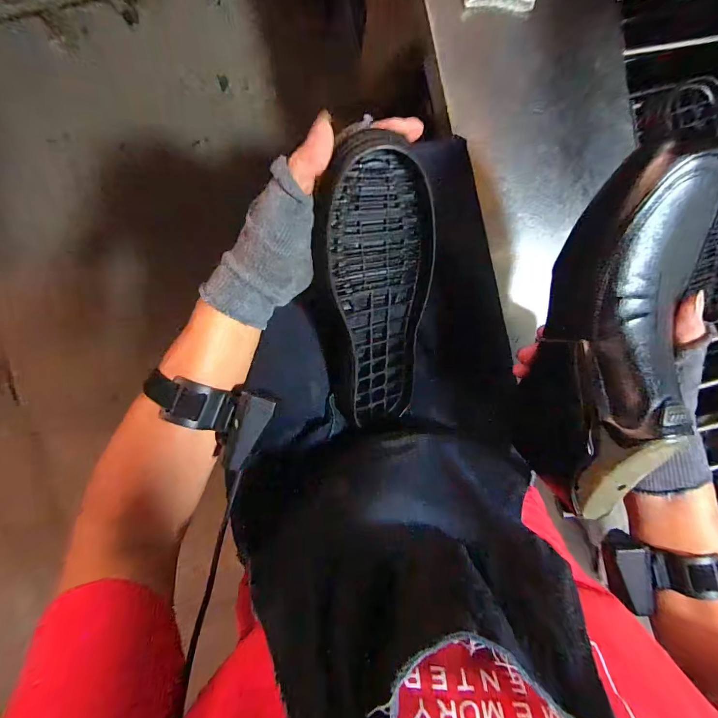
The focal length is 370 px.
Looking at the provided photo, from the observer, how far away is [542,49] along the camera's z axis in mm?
445

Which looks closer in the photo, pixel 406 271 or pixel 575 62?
pixel 406 271

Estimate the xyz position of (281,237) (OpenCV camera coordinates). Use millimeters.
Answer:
(-56, -88, 266)

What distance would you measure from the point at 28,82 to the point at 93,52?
0.639 ft

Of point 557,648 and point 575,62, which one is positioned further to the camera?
point 575,62

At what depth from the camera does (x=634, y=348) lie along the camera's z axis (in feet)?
0.845

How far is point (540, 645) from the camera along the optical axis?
0.730 feet

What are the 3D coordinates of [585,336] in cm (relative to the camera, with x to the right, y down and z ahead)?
(17.0, -1.7, 27.6)

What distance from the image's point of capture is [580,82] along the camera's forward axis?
443mm

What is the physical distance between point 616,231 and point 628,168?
0.042 m

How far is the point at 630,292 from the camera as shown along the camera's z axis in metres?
0.258

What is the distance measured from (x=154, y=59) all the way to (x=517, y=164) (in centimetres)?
113.1

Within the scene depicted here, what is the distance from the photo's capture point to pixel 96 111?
107.1 cm

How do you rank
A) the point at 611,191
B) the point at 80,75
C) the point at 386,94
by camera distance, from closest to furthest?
the point at 611,191 < the point at 386,94 < the point at 80,75

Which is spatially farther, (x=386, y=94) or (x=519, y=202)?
(x=386, y=94)

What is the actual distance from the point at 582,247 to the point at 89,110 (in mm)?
1391

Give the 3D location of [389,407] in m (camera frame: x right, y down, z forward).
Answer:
(0.036, 0.057, 0.433)

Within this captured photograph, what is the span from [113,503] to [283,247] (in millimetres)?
234

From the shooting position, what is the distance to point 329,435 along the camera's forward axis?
1.302ft

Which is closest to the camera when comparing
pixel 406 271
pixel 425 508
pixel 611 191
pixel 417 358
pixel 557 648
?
pixel 557 648

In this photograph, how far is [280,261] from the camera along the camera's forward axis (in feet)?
0.930

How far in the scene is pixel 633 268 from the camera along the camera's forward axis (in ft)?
0.837

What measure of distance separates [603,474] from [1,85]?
1.562 metres
